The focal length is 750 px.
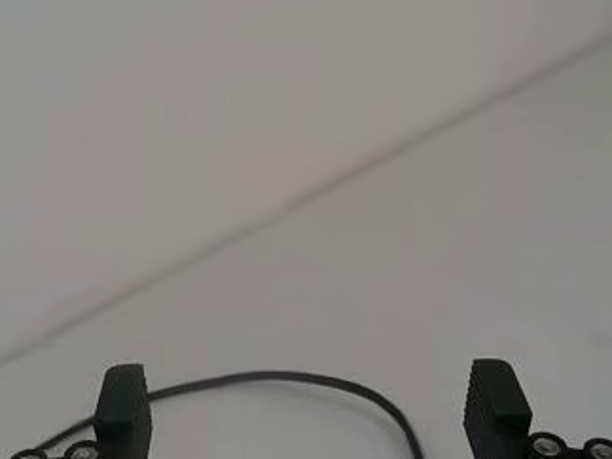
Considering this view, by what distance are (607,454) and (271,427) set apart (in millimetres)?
237

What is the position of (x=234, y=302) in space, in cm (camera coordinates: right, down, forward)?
(-4.5, 4.7, 46.8)

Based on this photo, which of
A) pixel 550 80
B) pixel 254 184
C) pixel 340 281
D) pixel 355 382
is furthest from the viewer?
pixel 550 80

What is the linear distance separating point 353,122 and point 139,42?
200 mm

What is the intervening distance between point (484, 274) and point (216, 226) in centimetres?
21.2

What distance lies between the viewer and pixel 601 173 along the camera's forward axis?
1.657 ft

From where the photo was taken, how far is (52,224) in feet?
1.537

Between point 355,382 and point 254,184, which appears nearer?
point 355,382

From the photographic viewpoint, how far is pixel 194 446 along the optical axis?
0.357m

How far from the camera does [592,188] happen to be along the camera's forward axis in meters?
0.488

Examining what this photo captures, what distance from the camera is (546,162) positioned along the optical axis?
53.9cm

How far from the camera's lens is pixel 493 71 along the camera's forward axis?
0.710m

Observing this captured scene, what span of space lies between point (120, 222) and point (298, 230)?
12.3 centimetres

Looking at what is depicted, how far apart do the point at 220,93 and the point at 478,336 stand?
25.8 centimetres

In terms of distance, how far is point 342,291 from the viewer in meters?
0.444

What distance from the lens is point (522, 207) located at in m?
0.484

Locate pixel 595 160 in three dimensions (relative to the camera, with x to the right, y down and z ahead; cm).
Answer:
(19.9, -4.6, 52.6)

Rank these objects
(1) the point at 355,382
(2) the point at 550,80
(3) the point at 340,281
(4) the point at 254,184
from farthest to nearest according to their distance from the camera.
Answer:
(2) the point at 550,80 → (4) the point at 254,184 → (3) the point at 340,281 → (1) the point at 355,382

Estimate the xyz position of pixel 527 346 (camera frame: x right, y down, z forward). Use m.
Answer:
(0.107, 0.057, 0.361)

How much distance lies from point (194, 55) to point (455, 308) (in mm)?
245

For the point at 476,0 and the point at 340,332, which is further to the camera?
the point at 476,0

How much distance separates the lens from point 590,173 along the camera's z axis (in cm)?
50.9

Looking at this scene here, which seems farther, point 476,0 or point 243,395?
point 476,0
